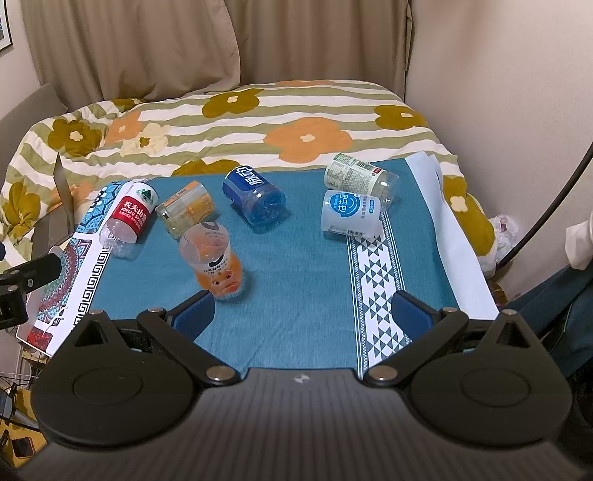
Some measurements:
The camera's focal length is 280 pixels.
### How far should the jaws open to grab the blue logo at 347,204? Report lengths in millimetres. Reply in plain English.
The estimated width of the blue logo at 347,204 is 39 mm.

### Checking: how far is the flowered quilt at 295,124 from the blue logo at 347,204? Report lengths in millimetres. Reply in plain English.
The flowered quilt at 295,124 and the blue logo at 347,204 are 692 mm apart.

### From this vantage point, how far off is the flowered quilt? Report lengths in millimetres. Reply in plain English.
From the lens, the flowered quilt is about 948 mm away.

